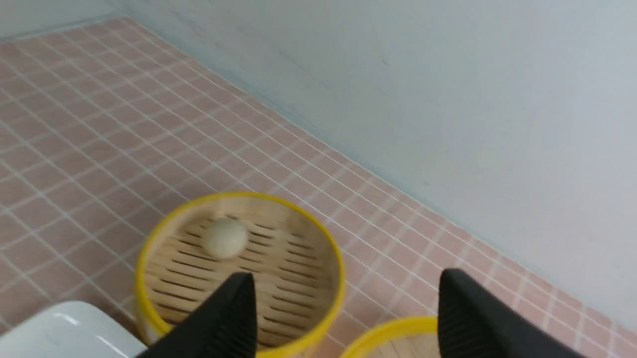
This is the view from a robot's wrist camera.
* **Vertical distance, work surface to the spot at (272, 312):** 0.028 m.
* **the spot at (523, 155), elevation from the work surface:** 0.169 m.
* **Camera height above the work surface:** 0.469 m.
